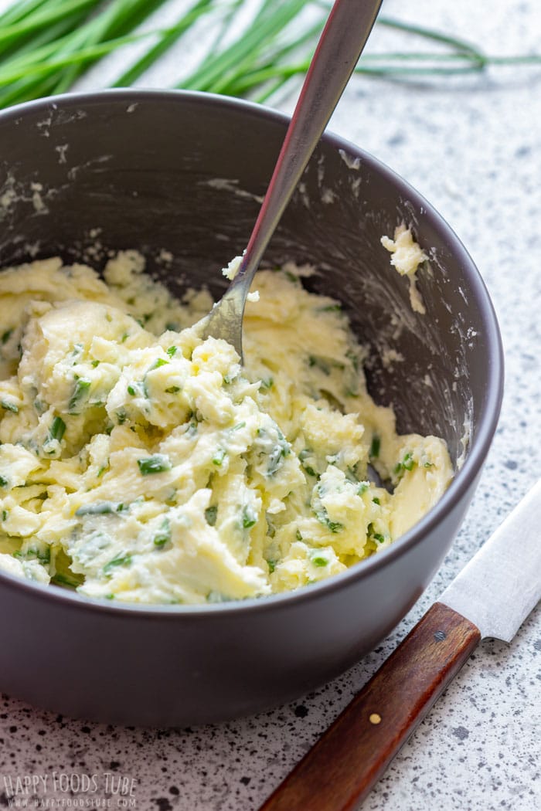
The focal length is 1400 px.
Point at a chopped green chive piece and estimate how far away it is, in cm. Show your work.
Pixel: (100, 508)
Opposite edges: (76, 511), (126, 507)
Size in the image = √((126 − 76)² + (511 − 507)²) = 50 px
Physical size ≈ 1.2 cm
Depth = focal length × physical size ÷ size in the image = 1400 × 1.2 ÷ 50 = 33.6 cm
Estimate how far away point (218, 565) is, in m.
0.309
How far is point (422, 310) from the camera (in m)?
0.367
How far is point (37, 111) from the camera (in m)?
0.364
